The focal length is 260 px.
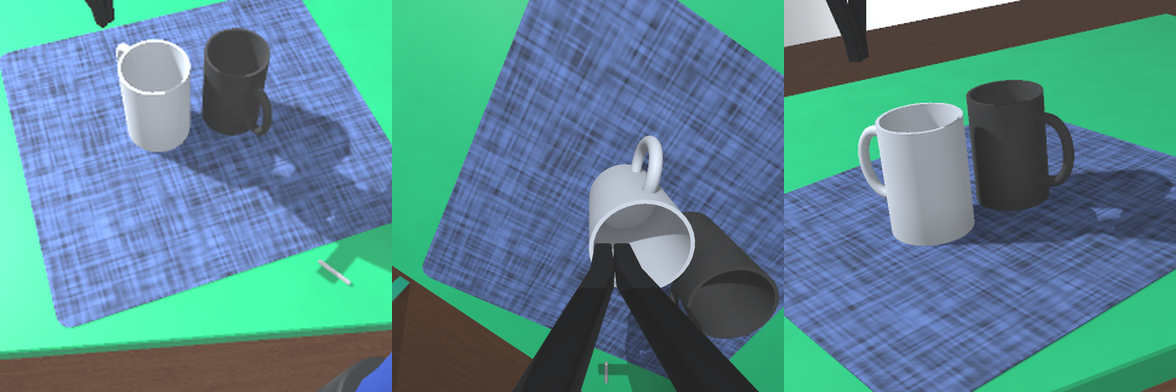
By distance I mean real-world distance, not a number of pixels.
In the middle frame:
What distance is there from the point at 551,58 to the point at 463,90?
90 millimetres

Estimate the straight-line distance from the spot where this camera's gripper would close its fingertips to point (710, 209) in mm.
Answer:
210

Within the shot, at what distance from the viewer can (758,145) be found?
0.869 ft

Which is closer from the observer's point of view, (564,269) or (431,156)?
(431,156)

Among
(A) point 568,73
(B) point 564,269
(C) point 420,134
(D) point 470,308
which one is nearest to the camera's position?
(A) point 568,73

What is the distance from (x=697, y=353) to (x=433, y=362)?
2135 millimetres

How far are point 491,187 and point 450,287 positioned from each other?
0.491 ft

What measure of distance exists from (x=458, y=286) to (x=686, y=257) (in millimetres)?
279

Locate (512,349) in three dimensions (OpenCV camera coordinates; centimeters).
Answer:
(-46.9, 94.8, 161.1)

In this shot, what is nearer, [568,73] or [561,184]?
[568,73]

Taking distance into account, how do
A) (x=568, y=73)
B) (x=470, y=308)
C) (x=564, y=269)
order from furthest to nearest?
(x=470, y=308), (x=564, y=269), (x=568, y=73)

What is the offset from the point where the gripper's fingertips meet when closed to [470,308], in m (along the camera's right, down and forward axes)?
(-0.164, 0.120, 0.219)

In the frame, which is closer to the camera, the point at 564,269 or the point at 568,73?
the point at 568,73

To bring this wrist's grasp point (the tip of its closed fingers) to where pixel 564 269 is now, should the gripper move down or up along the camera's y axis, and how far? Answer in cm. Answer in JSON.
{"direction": "down", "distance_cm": 6.3}

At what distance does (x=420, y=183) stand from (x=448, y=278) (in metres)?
0.12

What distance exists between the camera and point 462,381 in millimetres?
1708

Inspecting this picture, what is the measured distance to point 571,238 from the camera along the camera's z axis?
30.2 centimetres

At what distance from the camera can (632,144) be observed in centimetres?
26.5

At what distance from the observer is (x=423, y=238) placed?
305 millimetres

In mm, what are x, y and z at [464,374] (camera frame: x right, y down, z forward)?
(-799, 1156, 1688)

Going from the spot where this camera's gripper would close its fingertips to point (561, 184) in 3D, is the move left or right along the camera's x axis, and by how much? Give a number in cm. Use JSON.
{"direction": "left", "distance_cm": 3.9}

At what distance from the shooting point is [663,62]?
240 millimetres

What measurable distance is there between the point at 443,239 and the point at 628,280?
28.0 centimetres

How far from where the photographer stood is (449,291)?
330 millimetres

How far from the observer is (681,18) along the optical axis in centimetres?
22.8

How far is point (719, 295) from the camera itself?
255 mm

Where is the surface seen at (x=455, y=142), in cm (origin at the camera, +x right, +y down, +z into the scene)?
(-13.5, -5.5, 26.7)
